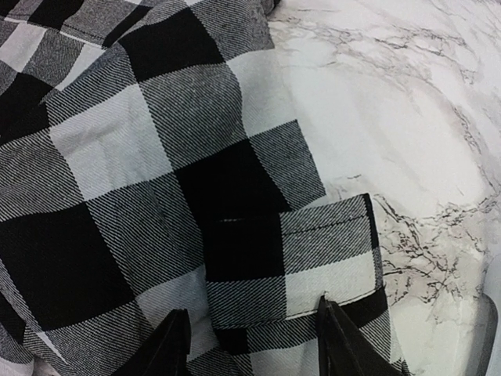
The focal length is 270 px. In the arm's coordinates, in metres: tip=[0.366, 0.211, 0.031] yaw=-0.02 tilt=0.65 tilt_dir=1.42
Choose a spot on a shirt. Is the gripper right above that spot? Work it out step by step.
Shirt: pixel (162, 188)
Where the gripper would land: (247, 322)
Gap right in the picture ≈ -0.031 m
Gap up in the picture ≈ 0.051 m
Picture right, in the arm's axes = (cos(yaw), sin(yaw)) = (cos(-0.02), sin(-0.02)) = (1.000, -0.020)
Picture up, in the arm's axes = (-sin(yaw), cos(yaw)) = (0.020, 1.000)
Move = gap right * picture right + gap up * picture up = -0.031 * (1.000, -0.020) + 0.051 * (0.020, 1.000) = (-0.030, 0.052) m
New position = tip + move = (0.366, 0.211) + (-0.030, 0.052) = (0.336, 0.263) m
Distance to move = sqrt((-0.030)^2 + 0.052^2) = 0.060 m
Lined up (within 0.02 m)? 0.060 >= 0.02, so no
